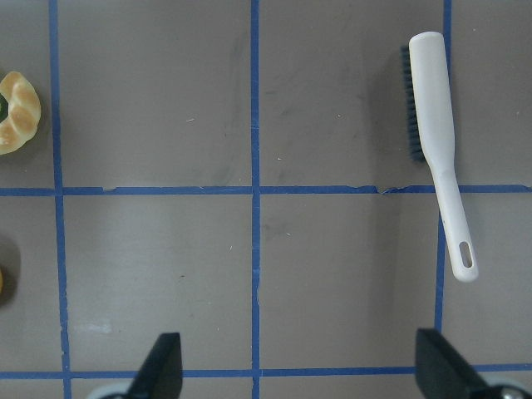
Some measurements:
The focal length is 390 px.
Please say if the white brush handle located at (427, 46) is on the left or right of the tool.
right

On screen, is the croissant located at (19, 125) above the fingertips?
Yes.

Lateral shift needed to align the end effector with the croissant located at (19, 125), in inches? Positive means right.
-11.9

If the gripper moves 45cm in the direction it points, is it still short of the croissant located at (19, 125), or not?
No.

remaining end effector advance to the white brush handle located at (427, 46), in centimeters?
29.8

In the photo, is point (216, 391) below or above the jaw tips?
Below.

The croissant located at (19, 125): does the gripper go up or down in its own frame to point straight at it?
up

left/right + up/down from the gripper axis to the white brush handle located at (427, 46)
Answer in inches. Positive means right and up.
[6.5, 8.0]

